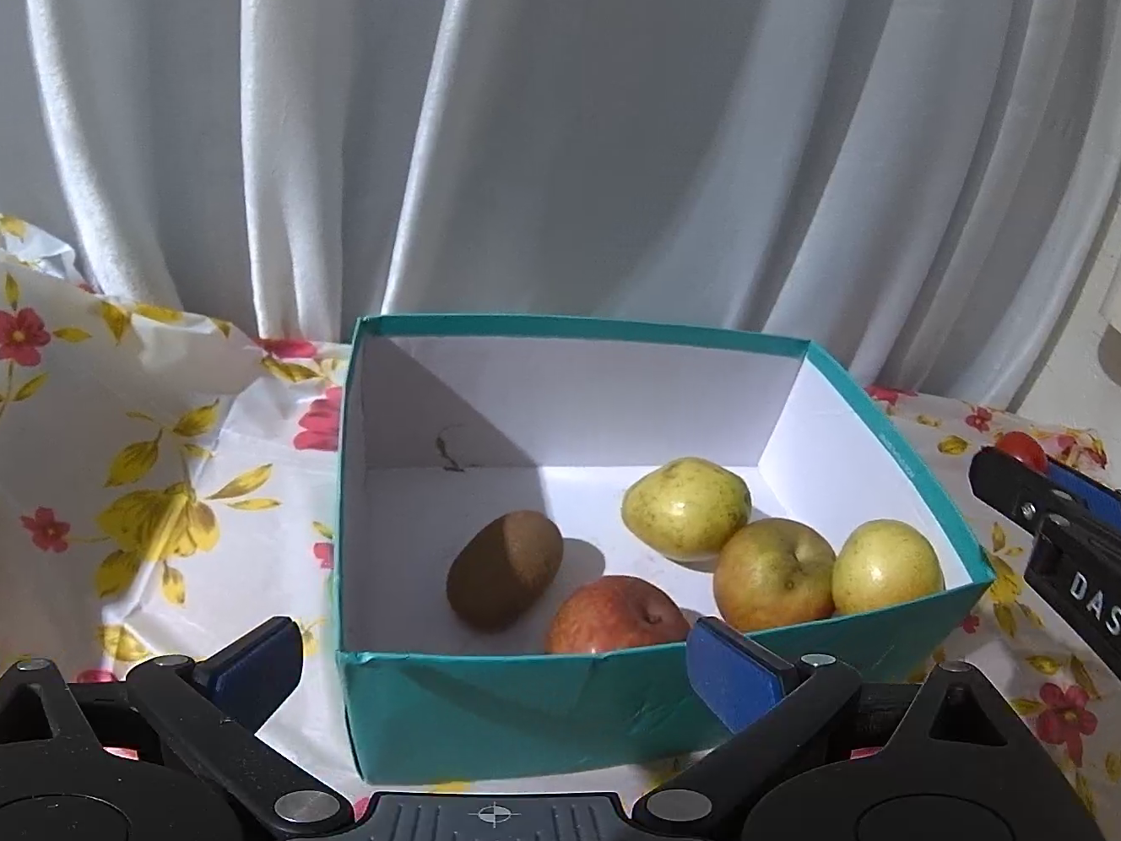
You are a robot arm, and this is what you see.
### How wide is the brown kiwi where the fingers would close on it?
That'd be about 44 millimeters.

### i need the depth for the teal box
That's 376 millimeters.

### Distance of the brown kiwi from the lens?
It's 297 millimeters away.

